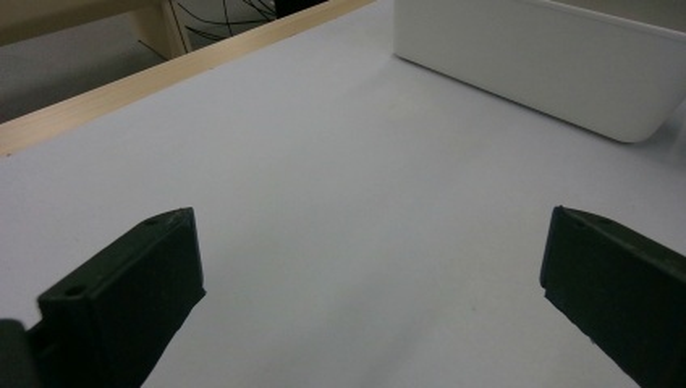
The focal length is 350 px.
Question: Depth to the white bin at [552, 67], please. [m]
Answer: 0.30

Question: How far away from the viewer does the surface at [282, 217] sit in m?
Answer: 0.26

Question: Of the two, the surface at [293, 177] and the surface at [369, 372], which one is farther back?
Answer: surface at [293, 177]

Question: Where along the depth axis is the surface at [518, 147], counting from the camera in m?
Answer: 0.31

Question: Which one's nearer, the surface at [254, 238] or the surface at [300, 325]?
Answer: surface at [300, 325]

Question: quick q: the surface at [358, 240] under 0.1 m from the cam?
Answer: No

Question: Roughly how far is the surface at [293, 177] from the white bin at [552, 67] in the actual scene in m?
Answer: 0.24

